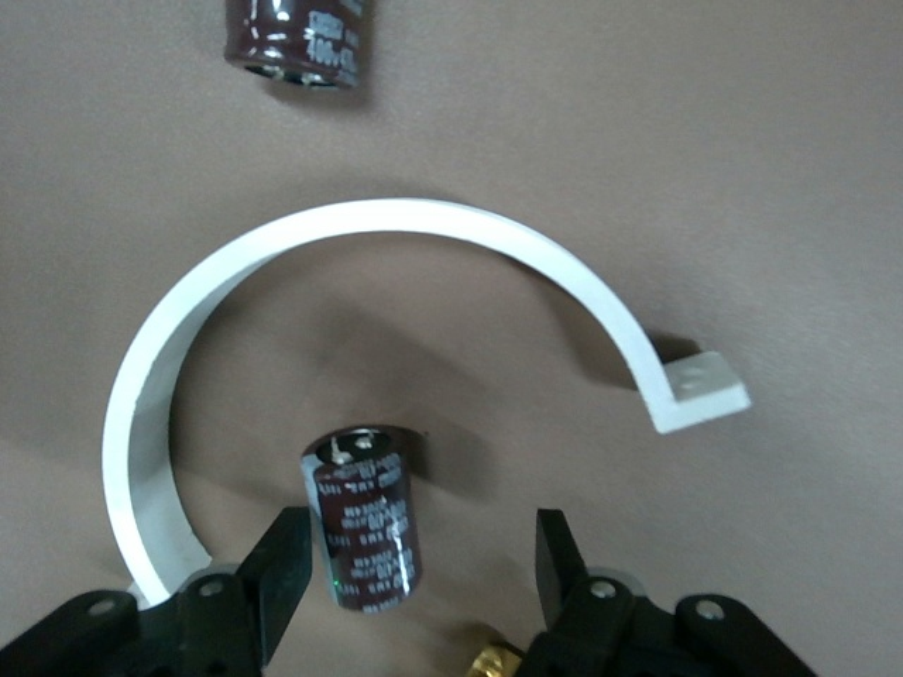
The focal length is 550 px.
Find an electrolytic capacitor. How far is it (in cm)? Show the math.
Position in the image: (361, 518)
Edges: (355, 428), (367, 612)
Size in the image = sqrt((367 - 355)^2 + (612 - 428)^2) = 184 px
True size: about 5.2 cm
Depth = focal length * true size / size in the image = 550 * 5.2 / 184 = 15.5 cm
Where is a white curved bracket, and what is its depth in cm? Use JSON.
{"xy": [368, 227], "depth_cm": 13.4}
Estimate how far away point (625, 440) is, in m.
0.174
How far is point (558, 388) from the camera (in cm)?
16.8
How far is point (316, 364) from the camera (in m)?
0.164
